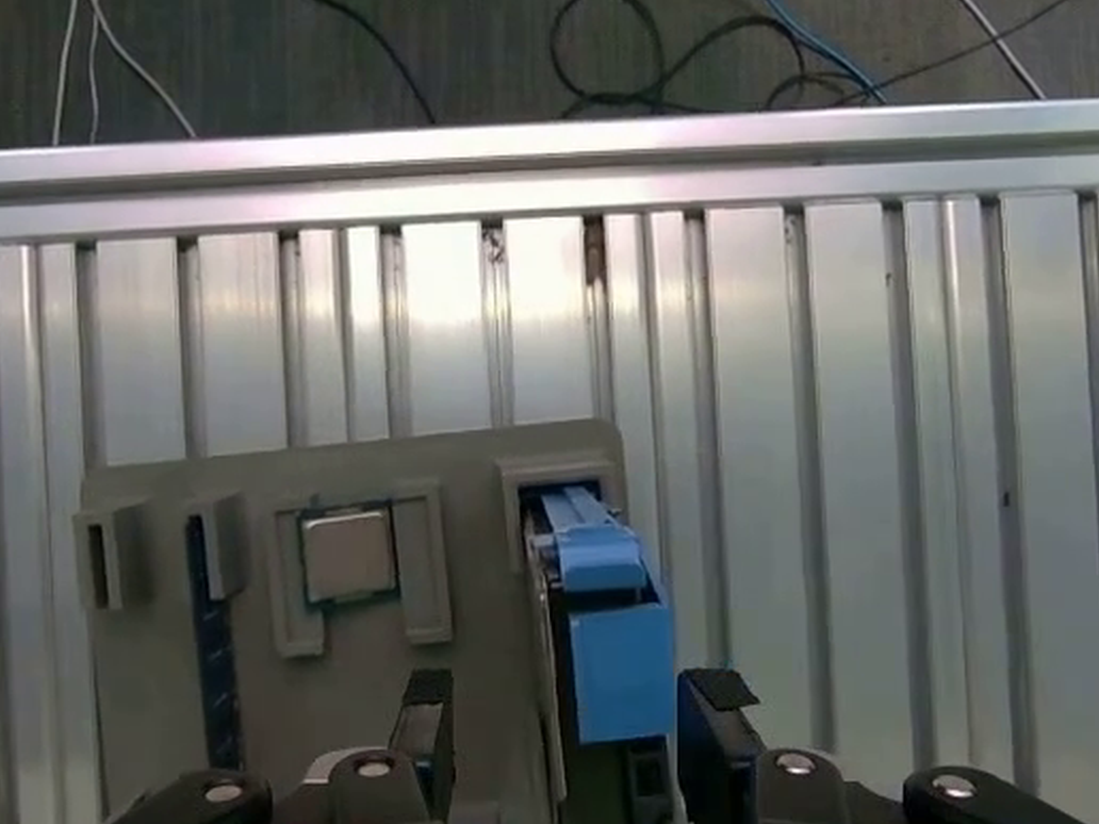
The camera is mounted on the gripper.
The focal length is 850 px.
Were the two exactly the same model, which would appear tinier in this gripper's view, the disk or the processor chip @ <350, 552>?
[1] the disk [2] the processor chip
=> [2]
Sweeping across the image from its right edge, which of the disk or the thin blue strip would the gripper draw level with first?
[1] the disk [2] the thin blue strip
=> [1]
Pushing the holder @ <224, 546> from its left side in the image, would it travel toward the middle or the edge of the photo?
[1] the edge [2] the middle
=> [2]
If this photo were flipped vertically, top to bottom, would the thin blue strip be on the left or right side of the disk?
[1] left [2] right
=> [1]
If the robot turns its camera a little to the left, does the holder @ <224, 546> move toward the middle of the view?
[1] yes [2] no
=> [1]
